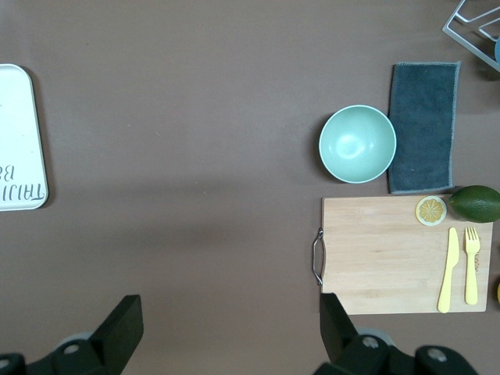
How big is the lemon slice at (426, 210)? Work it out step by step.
Real size ≈ 6.0 cm
Edge pixels: (415, 210), (446, 210)
Size in pixels = 446 - 415 = 31 px
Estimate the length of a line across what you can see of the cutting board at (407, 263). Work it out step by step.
Real size ≈ 23.5 cm
Edge pixels: (407, 196), (407, 312)
Size in pixels = 312 - 196 = 116 px
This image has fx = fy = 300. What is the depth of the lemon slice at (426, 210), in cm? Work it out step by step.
Distance = focal length * real size / size in pixels = 300 * 6.0 / 31 = 58.1 cm
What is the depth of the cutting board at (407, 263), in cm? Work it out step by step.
Distance = focal length * real size / size in pixels = 300 * 23.5 / 116 = 60.8 cm
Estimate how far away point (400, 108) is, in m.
0.557
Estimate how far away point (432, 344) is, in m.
0.613
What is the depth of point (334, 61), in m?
0.549
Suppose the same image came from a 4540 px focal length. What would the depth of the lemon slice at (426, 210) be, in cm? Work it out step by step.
Distance = focal length * real size / size in pixels = 4540 * 6.0 / 31 = 878.7 cm
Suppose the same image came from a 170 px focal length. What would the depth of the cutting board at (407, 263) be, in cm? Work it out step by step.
Distance = focal length * real size / size in pixels = 170 * 23.5 / 116 = 34.4 cm
